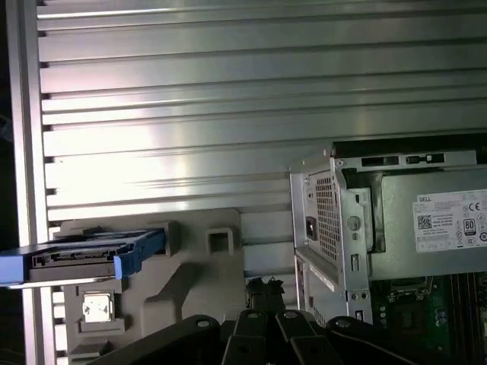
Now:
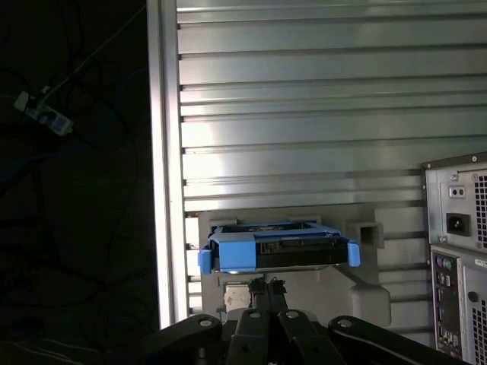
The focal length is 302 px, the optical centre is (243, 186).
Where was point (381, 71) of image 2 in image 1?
[247, 73]
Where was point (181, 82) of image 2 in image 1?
[43, 90]
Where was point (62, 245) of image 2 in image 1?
hidden
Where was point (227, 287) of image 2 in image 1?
[86, 296]
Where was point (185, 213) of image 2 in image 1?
[49, 222]
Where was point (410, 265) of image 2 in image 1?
[281, 269]
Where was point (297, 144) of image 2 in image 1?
[162, 150]
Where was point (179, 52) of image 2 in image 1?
[41, 59]
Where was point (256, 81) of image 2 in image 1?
[120, 88]
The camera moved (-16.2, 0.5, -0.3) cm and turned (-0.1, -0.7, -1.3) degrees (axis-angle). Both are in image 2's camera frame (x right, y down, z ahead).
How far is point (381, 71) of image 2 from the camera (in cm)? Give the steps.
In image 1: (247, 73)
Lens distortion: small
Corrected for the turn = (247, 73) rotated by (0.1, 0.7, 1.3) degrees = (253, 73)
Shift in x = 253 - 381 = -128 px
Pixels from centre = 253 - 243 = 10 px
Depth = (focal length × move right - pixels from centre × move ahead) / shift = (302 × (-16.2) - 10 × (-0.3)) / (-128) = (-4892.4 - (-3)) / (-128) = -4889.4 / (-128) = 38.2 cm
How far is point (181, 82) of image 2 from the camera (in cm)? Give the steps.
In image 1: (43, 90)
Lens distortion: small
Corrected for the turn = (43, 90) rotated by (0.1, 0.7, 1.3) degrees = (50, 86)
Shift in x = 50 - 181 = -131 px
Pixels from centre = 50 - 243 = -193 px
Depth = (focal length × move right - pixels from centre × move ahead) / shift = (302 × (-16.2) - (-193) × (-0.3)) / (-131) = (-4892.4 - 57.9) / (-131) = -4950.3 / (-131) = 37.8 cm
